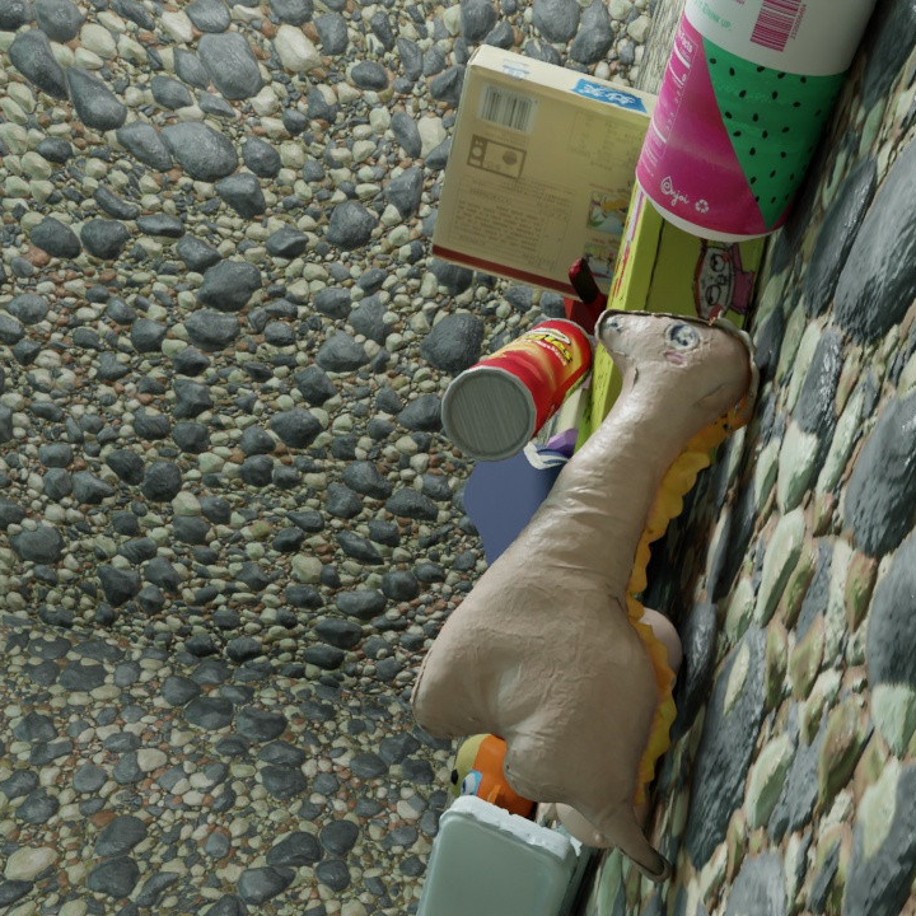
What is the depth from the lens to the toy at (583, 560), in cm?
59.0
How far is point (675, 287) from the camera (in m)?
0.691
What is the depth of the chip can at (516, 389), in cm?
69.8
